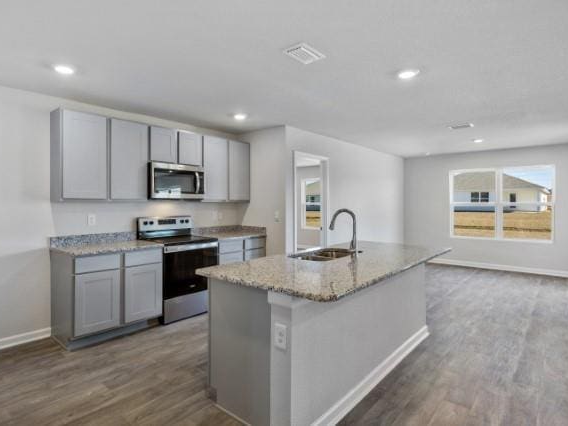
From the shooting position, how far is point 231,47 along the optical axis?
2.35m

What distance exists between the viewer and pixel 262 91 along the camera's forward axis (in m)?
3.25

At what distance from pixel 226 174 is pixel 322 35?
2753 mm

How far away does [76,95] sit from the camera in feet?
10.8

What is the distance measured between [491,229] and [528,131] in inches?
106

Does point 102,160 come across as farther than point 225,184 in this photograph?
No

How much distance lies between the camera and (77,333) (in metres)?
3.01

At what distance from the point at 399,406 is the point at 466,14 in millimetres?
2411

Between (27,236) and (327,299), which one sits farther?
(27,236)

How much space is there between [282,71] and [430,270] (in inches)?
208

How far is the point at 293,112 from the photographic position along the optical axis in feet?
13.1

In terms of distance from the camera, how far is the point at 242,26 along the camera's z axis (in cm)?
208

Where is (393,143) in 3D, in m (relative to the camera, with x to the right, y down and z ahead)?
(1.91, -1.22, 6.09)

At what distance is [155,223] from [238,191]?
1250 millimetres

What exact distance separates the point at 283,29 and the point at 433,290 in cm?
442

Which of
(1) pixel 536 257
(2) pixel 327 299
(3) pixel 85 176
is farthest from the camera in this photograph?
(1) pixel 536 257

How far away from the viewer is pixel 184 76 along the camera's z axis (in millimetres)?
2867

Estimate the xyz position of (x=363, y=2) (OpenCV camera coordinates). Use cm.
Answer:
(42, -112, 184)

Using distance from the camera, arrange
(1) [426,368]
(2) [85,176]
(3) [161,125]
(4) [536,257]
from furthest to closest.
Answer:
(4) [536,257], (3) [161,125], (2) [85,176], (1) [426,368]

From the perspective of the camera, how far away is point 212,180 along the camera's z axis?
177 inches

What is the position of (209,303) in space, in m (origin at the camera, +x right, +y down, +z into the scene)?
(-0.49, 0.59, 2.23)

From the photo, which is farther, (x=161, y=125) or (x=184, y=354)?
(x=161, y=125)

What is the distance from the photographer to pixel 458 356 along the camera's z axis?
9.88ft
